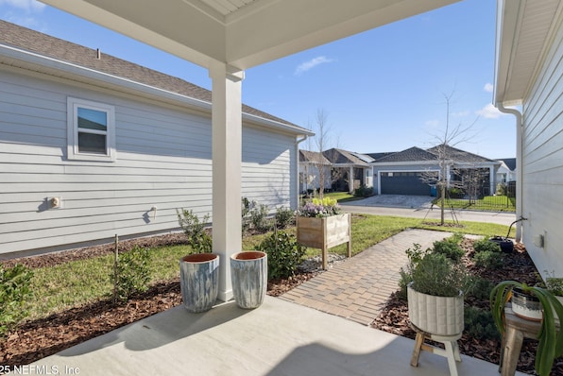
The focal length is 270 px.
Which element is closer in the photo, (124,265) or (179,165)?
(124,265)

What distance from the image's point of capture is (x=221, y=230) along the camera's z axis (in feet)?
11.0

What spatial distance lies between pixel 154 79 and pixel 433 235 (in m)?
8.68

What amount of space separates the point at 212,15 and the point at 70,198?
4.83 meters

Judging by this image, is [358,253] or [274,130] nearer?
[358,253]

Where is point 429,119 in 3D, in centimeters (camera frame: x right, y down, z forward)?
(612, -284, 1130)

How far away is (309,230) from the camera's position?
4.66 meters

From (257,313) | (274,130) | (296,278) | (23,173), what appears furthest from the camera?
(274,130)

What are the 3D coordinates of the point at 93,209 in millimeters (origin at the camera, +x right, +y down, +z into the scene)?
(-4105, 463, 5873)

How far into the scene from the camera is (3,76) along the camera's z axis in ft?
15.5

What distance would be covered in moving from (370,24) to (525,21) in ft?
6.77

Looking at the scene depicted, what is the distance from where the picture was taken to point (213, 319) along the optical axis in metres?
2.93

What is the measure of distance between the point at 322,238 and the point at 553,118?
335cm

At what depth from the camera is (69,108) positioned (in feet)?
17.9

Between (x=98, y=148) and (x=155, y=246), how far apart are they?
8.18 feet

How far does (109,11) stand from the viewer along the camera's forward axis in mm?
2273

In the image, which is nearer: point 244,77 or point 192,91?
point 244,77

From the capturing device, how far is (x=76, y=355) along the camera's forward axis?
2.30 m

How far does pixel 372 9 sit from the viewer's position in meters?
2.34

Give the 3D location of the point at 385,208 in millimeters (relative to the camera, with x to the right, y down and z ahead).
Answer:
(5617, 1090, 14699)

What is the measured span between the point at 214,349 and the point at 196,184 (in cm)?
603

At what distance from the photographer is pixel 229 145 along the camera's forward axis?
3.34 metres

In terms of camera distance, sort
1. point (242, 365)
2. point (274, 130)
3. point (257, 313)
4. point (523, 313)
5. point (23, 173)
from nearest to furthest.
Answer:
point (523, 313), point (242, 365), point (257, 313), point (23, 173), point (274, 130)
